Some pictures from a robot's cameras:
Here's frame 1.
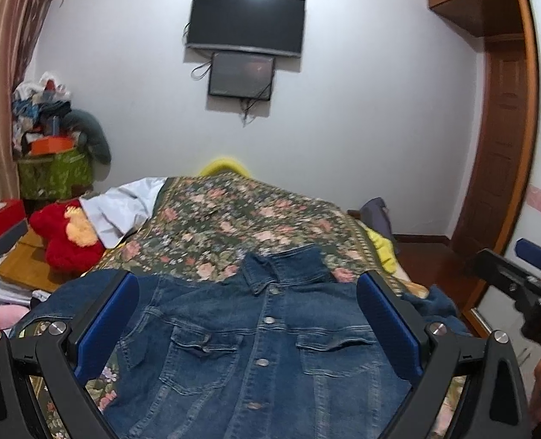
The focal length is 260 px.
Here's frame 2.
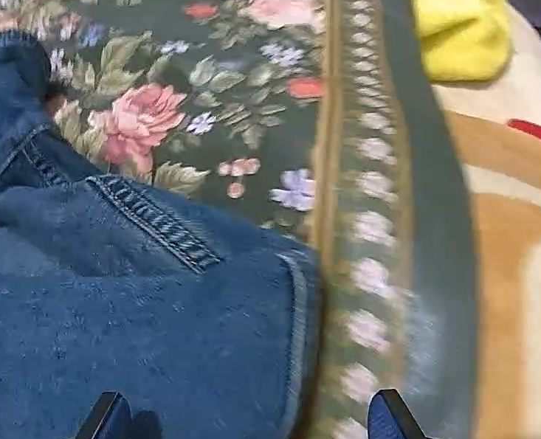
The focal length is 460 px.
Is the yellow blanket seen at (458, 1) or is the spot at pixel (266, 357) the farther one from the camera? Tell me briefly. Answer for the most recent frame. The yellow blanket seen at (458, 1), I'd say.
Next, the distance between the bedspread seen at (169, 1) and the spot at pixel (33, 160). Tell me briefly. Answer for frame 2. Roughly 15.0 centimetres.
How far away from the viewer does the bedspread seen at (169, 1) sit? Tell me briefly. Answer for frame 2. It's roughly 28.5 centimetres from the lens.
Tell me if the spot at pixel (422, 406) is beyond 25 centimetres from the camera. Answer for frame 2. Nope.
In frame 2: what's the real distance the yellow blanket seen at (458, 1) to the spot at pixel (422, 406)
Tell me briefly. Around 29.2 centimetres.
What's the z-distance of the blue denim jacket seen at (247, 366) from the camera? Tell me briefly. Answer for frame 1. Somewhere near 35.4 centimetres.
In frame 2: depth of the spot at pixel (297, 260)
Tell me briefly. Estimated at 15.0 centimetres.
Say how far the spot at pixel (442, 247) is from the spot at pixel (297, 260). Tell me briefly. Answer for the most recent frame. It comes to 5.3 centimetres.
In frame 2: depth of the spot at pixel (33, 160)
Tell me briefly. Close to 21.2 centimetres.
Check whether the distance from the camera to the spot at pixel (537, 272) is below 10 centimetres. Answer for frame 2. Nope.
